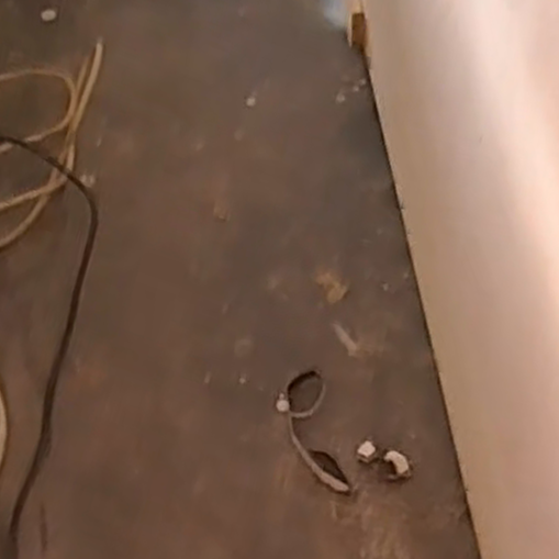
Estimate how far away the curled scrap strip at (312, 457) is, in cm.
87.1
